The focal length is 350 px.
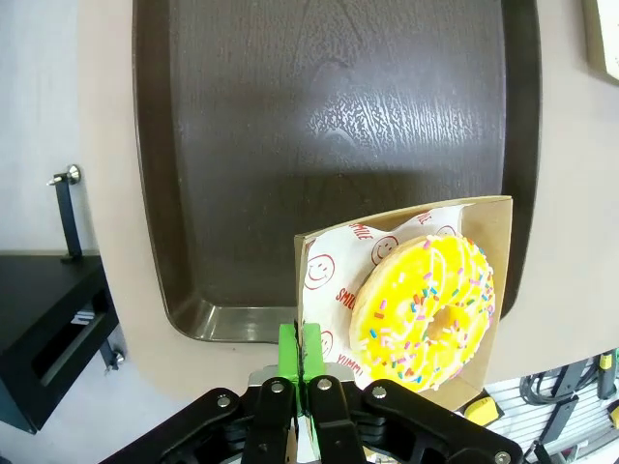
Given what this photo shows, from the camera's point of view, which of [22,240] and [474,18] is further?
[22,240]

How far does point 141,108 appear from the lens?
20.7 cm

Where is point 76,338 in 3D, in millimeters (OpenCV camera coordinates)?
(-747, 330, 923)

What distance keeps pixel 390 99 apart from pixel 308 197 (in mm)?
92

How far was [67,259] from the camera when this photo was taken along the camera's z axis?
109.4 centimetres

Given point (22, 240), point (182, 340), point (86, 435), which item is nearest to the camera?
point (182, 340)

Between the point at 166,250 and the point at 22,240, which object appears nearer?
the point at 166,250

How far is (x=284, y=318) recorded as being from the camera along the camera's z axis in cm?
27.5

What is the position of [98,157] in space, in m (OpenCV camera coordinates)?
(-0.170, -0.064, 0.243)

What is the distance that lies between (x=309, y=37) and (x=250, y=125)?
0.244 feet

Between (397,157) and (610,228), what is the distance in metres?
0.257

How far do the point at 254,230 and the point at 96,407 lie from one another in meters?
1.869

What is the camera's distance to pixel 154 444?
7.6 centimetres

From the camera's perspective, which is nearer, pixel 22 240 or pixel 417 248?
pixel 417 248

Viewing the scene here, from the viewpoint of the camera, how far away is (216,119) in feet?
0.759

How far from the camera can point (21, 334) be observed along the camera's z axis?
0.632 metres

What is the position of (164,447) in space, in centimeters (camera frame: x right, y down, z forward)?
(-3.8, 5.6, 7.5)

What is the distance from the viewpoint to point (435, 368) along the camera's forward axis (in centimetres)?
18.0

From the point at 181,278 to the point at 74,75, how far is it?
3.673 ft

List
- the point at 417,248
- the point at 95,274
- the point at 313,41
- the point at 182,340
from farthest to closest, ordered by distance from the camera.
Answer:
the point at 95,274 > the point at 182,340 > the point at 313,41 > the point at 417,248

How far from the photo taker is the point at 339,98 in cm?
22.6

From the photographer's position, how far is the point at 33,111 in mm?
951

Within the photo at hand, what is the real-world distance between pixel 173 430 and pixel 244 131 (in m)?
0.199
